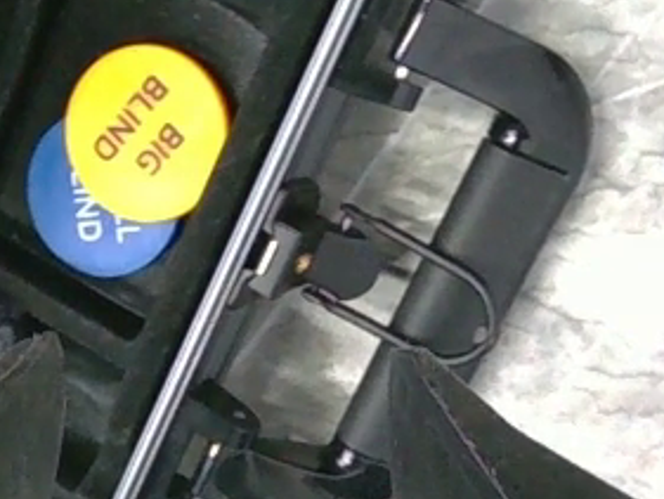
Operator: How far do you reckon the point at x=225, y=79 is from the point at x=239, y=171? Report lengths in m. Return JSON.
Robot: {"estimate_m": 0.042}
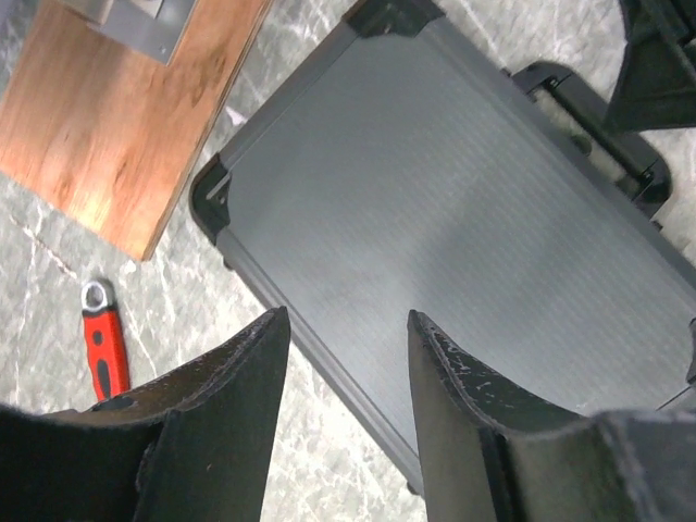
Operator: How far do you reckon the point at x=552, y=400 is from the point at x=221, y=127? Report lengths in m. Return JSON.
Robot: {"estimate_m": 0.352}
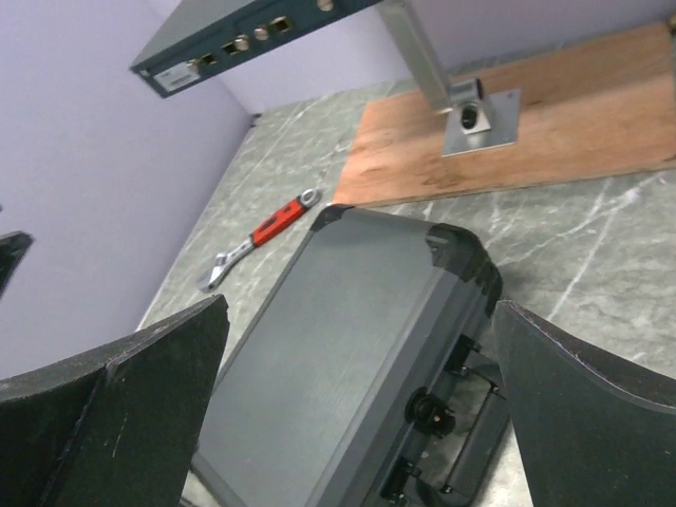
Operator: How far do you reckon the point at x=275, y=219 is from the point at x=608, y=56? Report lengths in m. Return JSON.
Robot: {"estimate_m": 0.516}
